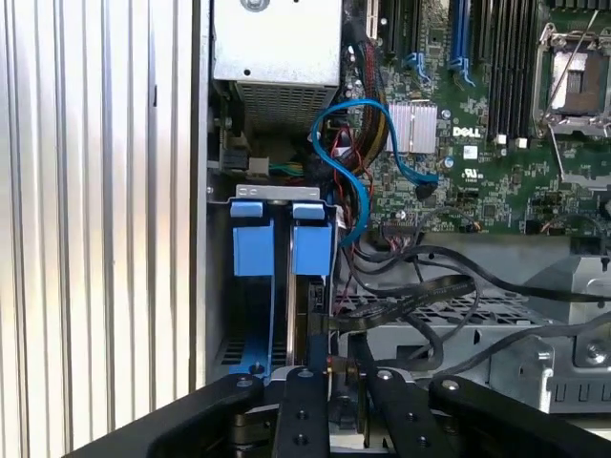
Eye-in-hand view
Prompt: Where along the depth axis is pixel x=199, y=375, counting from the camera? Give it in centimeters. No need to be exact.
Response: Somewhere near 19 cm.

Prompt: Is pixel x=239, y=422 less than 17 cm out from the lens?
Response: yes

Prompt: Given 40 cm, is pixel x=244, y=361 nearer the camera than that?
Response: yes

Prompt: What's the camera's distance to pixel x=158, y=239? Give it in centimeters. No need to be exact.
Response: Somewhere near 34 cm.

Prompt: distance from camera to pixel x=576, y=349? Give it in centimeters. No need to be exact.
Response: It's roughly 28 cm from the lens.

